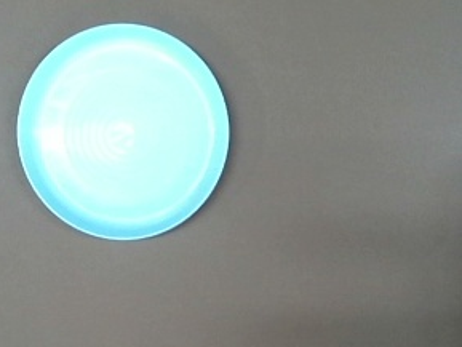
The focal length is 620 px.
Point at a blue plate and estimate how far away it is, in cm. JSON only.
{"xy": [123, 112], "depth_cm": 54.8}
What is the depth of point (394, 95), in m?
0.546
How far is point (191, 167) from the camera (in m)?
0.551
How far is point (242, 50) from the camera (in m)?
0.545
